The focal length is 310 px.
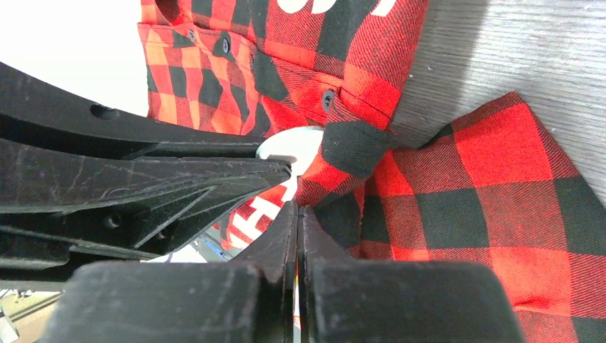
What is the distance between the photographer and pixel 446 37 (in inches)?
6.67

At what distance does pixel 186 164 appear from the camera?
5.00 inches

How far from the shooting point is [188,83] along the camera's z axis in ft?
1.210

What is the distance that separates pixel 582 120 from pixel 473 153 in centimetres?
4.7

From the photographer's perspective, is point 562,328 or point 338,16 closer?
point 338,16

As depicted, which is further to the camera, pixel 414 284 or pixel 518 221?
pixel 518 221

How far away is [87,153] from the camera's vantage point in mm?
120

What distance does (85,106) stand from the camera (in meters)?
0.116

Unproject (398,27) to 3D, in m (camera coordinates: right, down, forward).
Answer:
(0.034, -0.053, 0.112)

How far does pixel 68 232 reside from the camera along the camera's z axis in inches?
4.32

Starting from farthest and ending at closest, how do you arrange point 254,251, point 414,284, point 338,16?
point 338,16, point 254,251, point 414,284

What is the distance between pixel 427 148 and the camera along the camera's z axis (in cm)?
18.1

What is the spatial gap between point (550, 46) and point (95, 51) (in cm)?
71.2

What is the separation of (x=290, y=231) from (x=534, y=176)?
12.8 cm

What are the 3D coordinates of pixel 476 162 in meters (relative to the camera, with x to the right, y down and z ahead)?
(0.092, -0.005, 0.165)

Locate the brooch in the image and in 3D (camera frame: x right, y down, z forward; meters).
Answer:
(286,145), at (-0.009, -0.013, 0.145)

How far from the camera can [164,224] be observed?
0.141 m

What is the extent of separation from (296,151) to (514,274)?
139 mm
